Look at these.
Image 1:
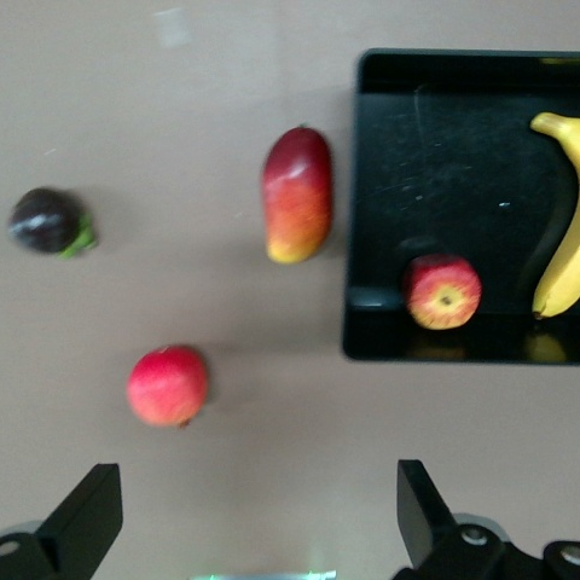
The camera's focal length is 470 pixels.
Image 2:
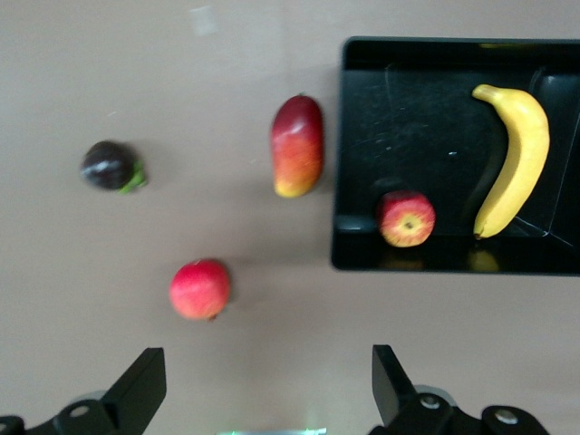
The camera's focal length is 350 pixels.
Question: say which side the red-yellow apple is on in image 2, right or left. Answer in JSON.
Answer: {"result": "right"}

